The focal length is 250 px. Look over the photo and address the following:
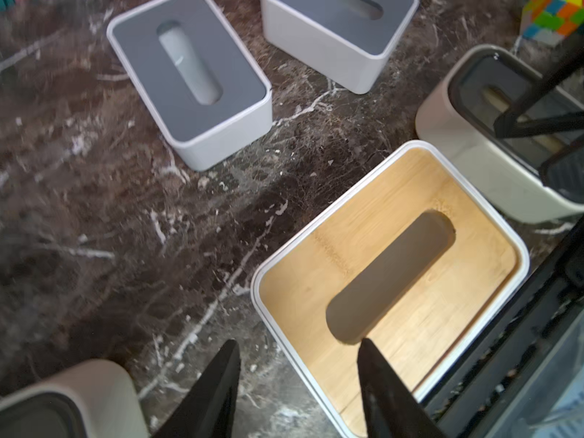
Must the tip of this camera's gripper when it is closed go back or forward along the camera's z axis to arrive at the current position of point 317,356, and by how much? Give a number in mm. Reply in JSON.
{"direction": "forward", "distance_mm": 61}

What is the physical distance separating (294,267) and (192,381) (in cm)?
18.2

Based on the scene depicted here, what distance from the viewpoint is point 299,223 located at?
298 millimetres

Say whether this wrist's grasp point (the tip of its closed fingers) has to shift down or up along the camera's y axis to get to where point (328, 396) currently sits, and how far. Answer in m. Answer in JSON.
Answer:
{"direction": "down", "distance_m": 0.054}

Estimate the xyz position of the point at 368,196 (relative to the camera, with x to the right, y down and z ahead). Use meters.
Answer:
(0.057, -0.016, 0.183)

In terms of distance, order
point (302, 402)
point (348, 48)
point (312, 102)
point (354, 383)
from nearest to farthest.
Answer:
1. point (354, 383)
2. point (302, 402)
3. point (348, 48)
4. point (312, 102)

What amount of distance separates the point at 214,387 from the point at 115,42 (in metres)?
0.36

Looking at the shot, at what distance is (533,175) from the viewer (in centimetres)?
24.7

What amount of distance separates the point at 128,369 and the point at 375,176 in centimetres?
29.6

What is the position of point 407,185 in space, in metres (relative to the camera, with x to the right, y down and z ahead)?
(0.088, -0.024, 0.187)

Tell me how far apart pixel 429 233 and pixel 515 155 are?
0.17 m

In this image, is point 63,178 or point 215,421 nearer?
point 215,421

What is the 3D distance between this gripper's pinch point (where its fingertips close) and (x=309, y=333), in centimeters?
6.8

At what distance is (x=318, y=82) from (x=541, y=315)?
38.8cm

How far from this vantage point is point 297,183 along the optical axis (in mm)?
310

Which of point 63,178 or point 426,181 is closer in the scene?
point 426,181

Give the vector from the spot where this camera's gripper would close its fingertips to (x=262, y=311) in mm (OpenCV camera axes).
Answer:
(-21, 8, 65)

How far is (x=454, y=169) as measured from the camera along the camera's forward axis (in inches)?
7.49

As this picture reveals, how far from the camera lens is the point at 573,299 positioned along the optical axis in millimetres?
292

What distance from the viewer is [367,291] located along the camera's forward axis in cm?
16.9

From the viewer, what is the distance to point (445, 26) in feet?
1.24

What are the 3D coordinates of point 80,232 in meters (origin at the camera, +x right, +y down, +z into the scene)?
(-0.241, 0.014, 0.283)

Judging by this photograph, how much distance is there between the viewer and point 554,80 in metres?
0.17

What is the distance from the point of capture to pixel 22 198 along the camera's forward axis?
289mm

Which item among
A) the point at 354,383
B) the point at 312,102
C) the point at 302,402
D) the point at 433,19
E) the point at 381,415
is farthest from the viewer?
the point at 433,19

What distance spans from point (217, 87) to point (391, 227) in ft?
0.76
